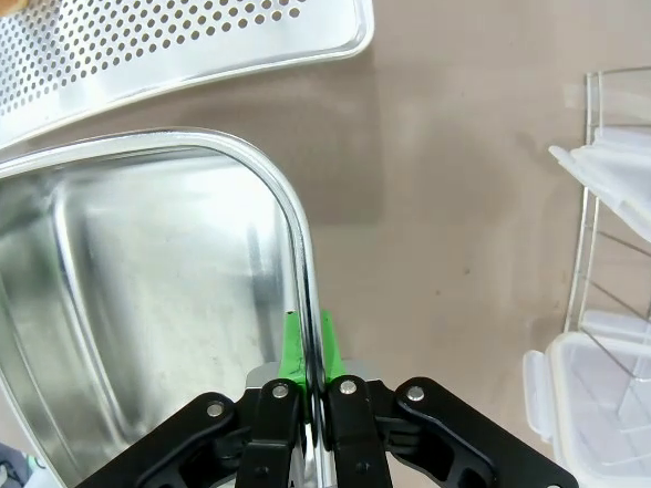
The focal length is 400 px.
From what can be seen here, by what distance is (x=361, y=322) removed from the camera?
0.30 metres

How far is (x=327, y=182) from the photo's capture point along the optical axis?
27.3 centimetres

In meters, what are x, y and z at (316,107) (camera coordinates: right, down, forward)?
(-0.006, -0.091, 0.260)

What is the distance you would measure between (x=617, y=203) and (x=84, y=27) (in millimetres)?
375

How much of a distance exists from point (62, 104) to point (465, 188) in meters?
0.32

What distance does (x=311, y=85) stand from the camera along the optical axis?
0.26 metres

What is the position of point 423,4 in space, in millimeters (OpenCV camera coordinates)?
(65, -160, 231)

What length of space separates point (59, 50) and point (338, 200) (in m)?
0.27

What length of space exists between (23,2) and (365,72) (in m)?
0.32

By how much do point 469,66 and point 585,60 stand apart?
0.09 m

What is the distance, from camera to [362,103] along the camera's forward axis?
25.6 cm

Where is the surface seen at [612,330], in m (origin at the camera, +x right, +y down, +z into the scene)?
(0.242, 0.071, 0.272)

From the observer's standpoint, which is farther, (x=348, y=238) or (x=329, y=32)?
(x=348, y=238)

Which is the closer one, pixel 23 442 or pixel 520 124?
pixel 520 124

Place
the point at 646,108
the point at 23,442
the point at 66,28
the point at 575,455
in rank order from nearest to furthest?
1. the point at 575,455
2. the point at 646,108
3. the point at 66,28
4. the point at 23,442

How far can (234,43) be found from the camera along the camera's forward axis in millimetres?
252

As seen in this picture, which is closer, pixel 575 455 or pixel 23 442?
pixel 575 455

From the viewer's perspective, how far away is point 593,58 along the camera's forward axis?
222mm

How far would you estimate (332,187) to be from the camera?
274mm

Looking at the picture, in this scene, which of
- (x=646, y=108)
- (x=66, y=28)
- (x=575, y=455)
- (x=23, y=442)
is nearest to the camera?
(x=575, y=455)

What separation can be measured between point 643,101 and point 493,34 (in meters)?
0.13

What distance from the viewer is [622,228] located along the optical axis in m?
0.25

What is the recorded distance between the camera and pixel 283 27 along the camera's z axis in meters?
0.24
